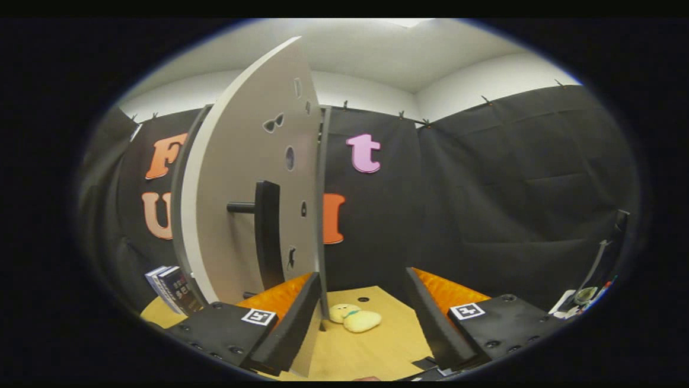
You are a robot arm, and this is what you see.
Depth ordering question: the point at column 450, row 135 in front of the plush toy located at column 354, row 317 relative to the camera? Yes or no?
no
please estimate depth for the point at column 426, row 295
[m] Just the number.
0.098
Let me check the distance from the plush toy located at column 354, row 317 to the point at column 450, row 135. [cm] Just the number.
118.1
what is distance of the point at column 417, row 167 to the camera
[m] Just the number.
1.113
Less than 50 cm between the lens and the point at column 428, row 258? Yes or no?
no
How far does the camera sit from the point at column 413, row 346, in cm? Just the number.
39.5
